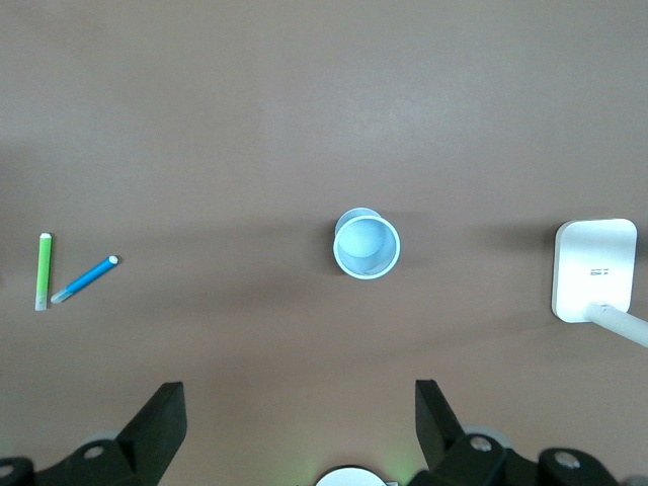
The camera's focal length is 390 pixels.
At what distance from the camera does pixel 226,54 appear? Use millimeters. 575 mm or so.
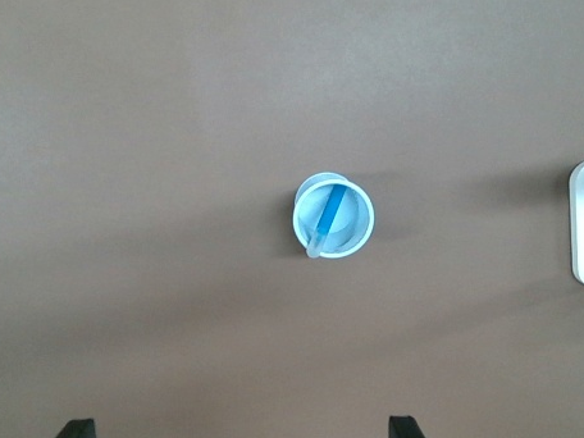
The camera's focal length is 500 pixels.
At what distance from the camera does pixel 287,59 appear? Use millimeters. 621 mm or so.
